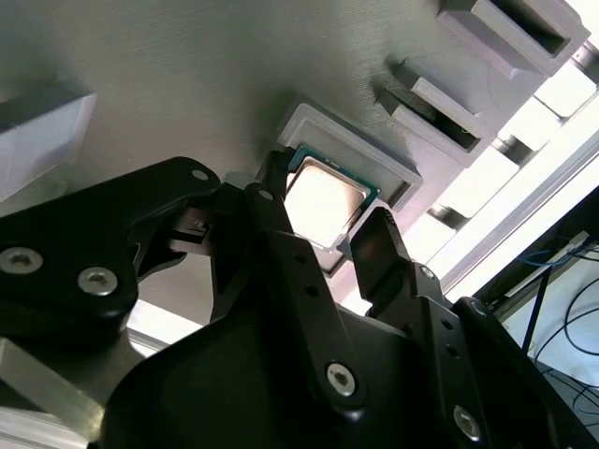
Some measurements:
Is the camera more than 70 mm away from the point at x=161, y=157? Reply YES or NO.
YES
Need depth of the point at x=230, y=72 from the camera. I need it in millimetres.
136
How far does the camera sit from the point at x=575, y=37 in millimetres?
108
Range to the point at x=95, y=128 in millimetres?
148
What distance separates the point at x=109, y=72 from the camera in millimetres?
137
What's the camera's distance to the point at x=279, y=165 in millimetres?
134
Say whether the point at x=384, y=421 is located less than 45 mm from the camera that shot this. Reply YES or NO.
NO
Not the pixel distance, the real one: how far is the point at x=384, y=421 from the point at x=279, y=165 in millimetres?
91
